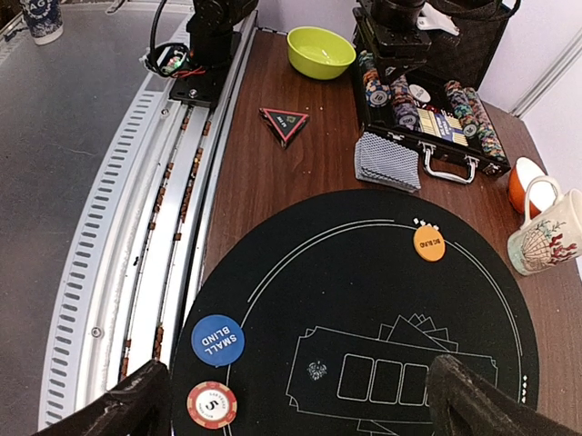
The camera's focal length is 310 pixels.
Suppose the image is mirrored so that its left and right trade places. Is the orange disc marked BIG BLIND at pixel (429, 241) then on the right or left side?
Answer: left
If this photo were rotated 90 degrees clockwise, would the orange disc marked BIG BLIND be below or above the mug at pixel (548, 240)?
Answer: above
Should an alarm that triggers when the mug is left of the gripper in the camera view stay silent?
Answer: yes
